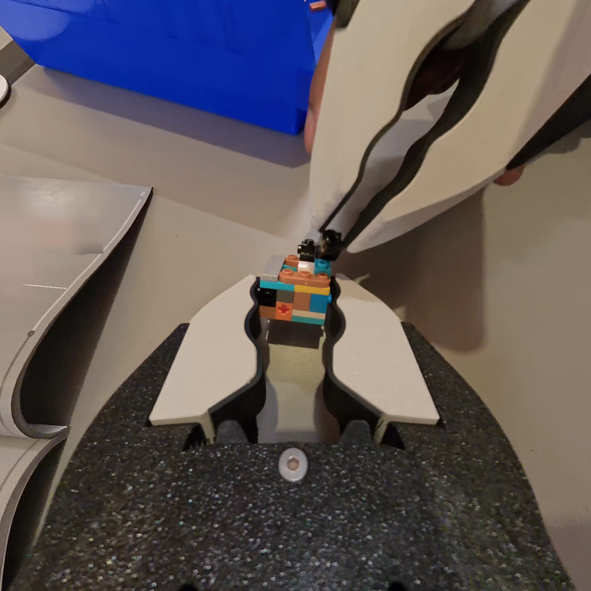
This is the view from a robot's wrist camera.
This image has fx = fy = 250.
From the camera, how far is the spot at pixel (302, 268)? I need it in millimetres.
It's about 122 mm away.
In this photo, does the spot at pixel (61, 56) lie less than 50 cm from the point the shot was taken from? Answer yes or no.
Yes.
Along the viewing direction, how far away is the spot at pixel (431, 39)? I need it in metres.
I'd say 0.066 m.
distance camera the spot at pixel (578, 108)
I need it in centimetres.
7.1 cm, roughly.
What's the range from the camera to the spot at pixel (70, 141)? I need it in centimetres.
It's roughly 20.7 cm from the lens.
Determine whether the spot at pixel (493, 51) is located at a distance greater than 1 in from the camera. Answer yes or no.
Yes.
